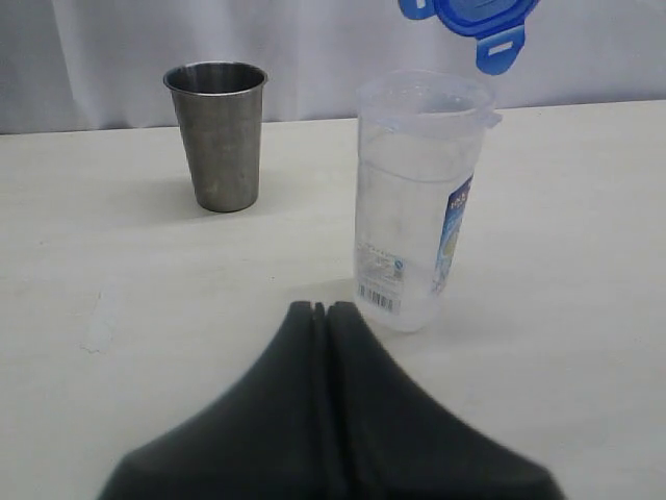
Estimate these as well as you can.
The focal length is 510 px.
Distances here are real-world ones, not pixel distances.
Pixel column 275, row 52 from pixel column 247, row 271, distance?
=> 32.9 centimetres
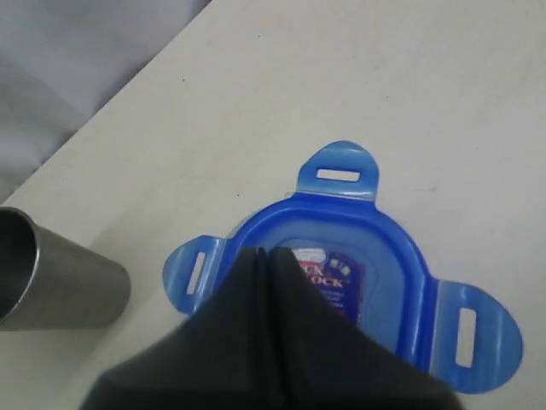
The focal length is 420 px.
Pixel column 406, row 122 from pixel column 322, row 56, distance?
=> 11.9 centimetres
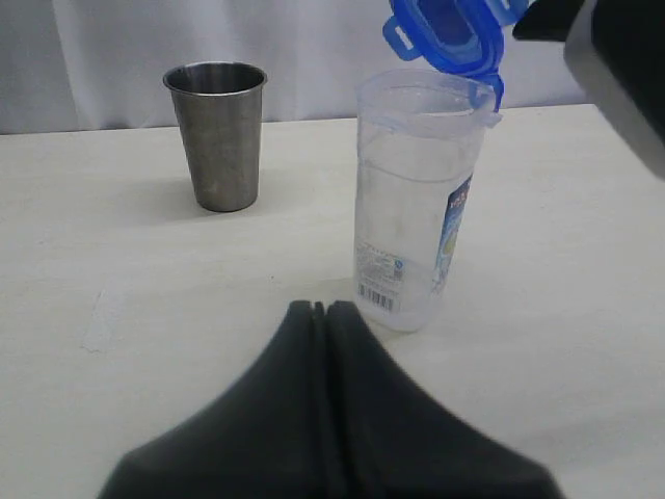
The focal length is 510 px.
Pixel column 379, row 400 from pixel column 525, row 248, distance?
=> 42.0 centimetres
